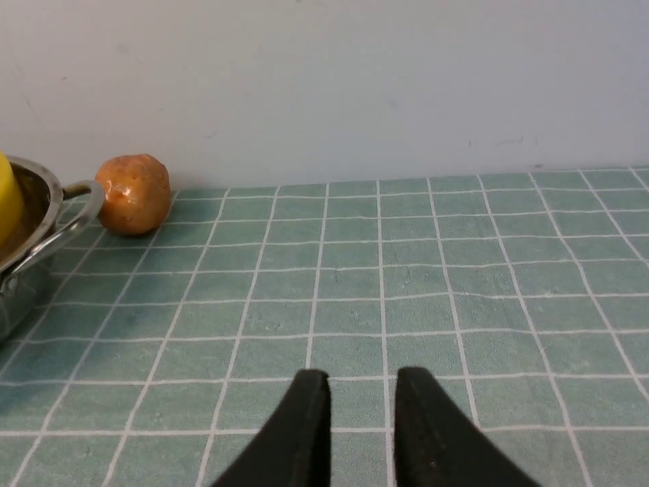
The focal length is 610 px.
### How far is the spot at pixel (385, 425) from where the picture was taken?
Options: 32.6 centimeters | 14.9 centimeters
32.6 centimeters

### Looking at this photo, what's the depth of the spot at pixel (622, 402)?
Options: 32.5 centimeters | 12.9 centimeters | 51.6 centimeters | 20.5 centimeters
32.5 centimeters

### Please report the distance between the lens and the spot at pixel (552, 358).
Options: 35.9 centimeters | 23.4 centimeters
35.9 centimeters

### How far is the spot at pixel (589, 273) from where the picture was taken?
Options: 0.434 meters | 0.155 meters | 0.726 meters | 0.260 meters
0.434 meters

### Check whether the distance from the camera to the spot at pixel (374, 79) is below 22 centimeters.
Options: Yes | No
No

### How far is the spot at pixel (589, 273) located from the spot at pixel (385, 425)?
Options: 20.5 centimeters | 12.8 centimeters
20.5 centimeters

